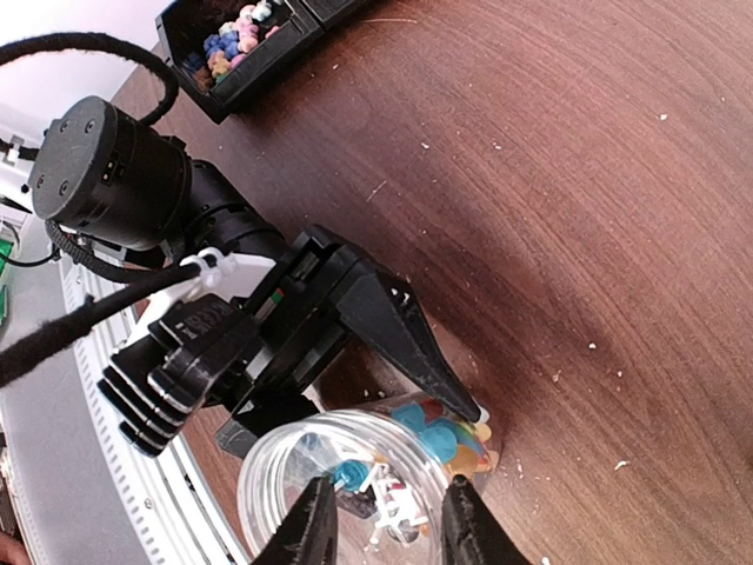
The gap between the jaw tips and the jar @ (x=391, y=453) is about 14 millimetres.
